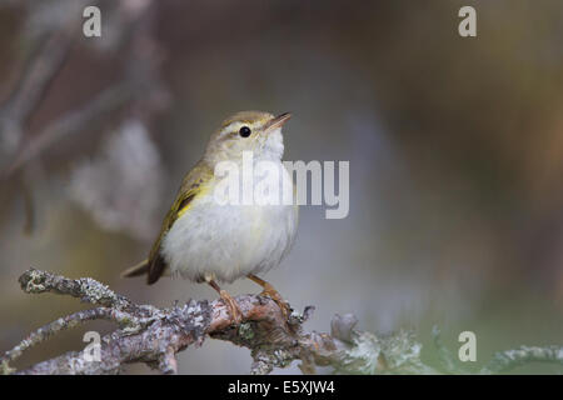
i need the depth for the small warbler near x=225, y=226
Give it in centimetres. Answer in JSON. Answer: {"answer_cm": 27.5}
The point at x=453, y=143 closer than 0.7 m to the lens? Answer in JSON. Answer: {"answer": true}
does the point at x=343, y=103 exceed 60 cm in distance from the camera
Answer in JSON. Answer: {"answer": false}
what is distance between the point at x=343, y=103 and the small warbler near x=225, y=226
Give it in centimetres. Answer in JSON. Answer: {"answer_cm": 10.9}
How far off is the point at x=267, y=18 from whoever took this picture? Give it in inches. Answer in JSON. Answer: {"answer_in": 14.2}
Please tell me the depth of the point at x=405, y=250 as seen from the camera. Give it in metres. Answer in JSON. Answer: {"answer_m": 0.347}
